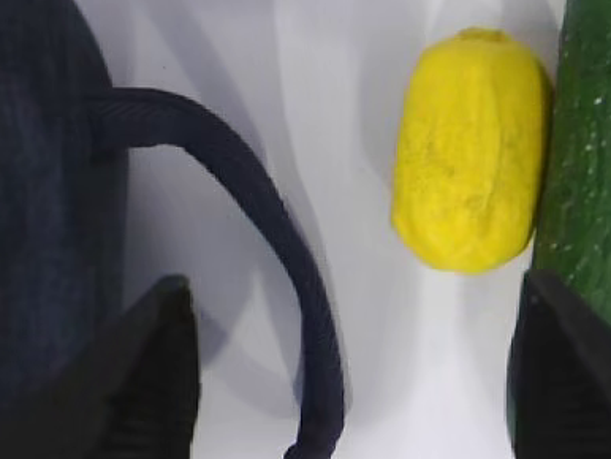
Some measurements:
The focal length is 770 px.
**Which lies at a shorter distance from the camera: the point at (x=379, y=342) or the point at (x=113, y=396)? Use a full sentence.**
Of the point at (x=379, y=342) and the point at (x=113, y=396), nearest the camera position is the point at (x=113, y=396).

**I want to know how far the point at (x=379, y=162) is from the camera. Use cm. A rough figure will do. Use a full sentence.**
From the lens, the point at (x=379, y=162) is about 27 centimetres away.

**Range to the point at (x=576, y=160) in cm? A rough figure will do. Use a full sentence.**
The point at (x=576, y=160) appears at a camera distance of 20 centimetres.

